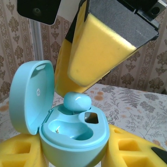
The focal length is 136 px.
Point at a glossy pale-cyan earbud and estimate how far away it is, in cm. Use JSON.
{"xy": [77, 101], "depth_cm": 9.4}
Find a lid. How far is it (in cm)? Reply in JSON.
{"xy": [25, 104], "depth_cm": 5.8}
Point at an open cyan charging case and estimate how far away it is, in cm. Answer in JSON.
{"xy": [73, 141], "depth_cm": 6.3}
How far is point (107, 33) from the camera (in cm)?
7.6
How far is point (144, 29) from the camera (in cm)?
9.0
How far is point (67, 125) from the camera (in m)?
0.080
